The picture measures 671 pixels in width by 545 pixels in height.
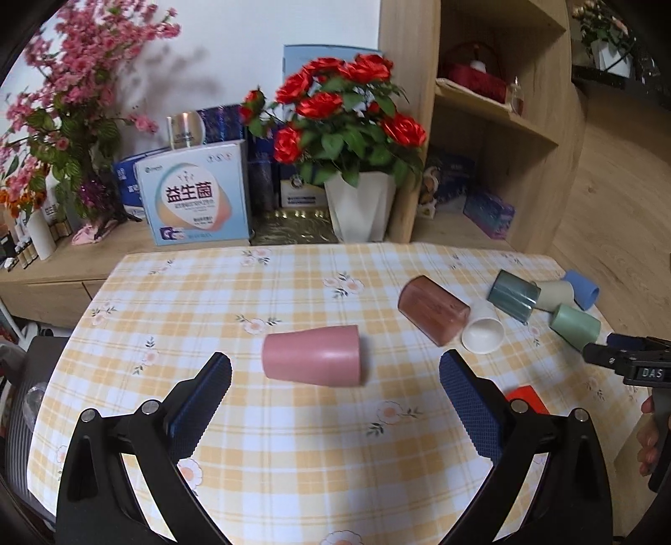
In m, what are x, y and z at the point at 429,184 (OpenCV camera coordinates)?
(0.280, -0.276, 0.687)

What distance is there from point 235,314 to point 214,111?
506 millimetres

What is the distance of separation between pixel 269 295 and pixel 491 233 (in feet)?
2.243

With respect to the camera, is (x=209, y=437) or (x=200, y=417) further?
(x=209, y=437)

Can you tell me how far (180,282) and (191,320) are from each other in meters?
0.112

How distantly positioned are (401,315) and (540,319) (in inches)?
11.98

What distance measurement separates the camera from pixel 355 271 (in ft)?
1.557

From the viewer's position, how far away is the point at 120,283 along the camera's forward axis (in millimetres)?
402

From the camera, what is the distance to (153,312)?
0.354 metres

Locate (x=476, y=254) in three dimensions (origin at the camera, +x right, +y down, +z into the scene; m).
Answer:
(0.350, -0.060, 0.566)

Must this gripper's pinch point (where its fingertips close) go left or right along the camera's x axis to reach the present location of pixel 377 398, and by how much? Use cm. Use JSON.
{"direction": "right", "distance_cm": 5.2}

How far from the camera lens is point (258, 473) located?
0.643ft

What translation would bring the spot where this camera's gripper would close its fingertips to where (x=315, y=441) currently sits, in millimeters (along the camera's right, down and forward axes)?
(-19, 136, 102)

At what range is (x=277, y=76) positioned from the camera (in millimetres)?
583

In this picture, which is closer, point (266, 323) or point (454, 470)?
point (454, 470)

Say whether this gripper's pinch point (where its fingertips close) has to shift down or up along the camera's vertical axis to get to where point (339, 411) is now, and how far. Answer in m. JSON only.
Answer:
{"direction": "down", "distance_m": 0.114}

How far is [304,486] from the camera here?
0.190 meters

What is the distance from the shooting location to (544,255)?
613mm

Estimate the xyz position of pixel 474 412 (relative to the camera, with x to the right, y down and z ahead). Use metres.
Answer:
(0.050, 0.048, 0.074)

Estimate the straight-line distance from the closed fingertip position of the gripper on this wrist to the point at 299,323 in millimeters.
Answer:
243

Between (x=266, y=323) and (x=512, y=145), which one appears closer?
(x=266, y=323)

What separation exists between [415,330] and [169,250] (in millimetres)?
586

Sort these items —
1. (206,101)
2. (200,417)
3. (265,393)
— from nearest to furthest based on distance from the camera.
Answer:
(200,417) < (265,393) < (206,101)

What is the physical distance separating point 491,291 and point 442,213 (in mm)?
488

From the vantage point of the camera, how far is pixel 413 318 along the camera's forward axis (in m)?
0.358

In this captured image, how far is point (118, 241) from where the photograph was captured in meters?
0.589

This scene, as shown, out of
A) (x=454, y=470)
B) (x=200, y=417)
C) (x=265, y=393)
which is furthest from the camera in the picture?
(x=265, y=393)
